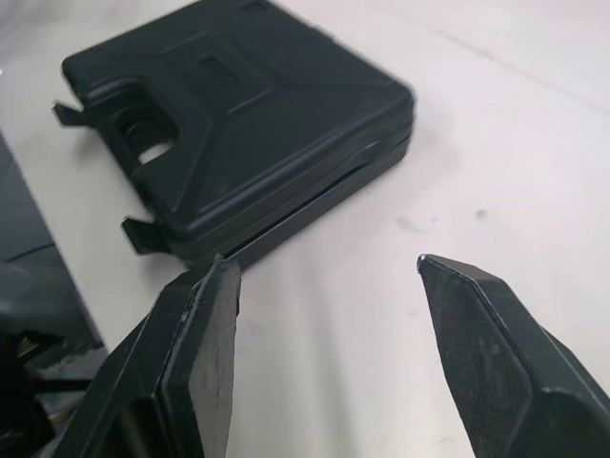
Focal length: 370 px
**How far from the camera would you say the case at pixel (247,104) is? Measure in centimetres. Roughly is fine. Spell it out.**
twenty-three centimetres

**Need to know the nearer one: pixel (198,308) or pixel (306,269).**
pixel (198,308)

**Depth of pixel (355,110) from the viewer? Measure in centimetres. Roughly is fine. Spell it out.**
twenty-two centimetres

**Tell me the distance from the camera to pixel (212,166). Measure in centimetres. Roughly is fine. Spell it out.**
twenty-one centimetres

**What distance is there between the case at pixel (247,104) and pixel (355,110)? Measure in centimetres. Roughly is fine. Spell it out.**
seven centimetres

**Work out how far pixel (228,346) is from the camera's viewpoint. Measure in centimetres. Roughly is fine. Spell it out.**
eight centimetres

**Checking: how far is pixel (371,164) from my camera right now? Measure in centimetres. Roughly is fine. Spell it out.**
twenty-four centimetres

**Depth to pixel (213,288), please. Measure in centimetres. Roughly is fine. Spell it out.**
seven centimetres

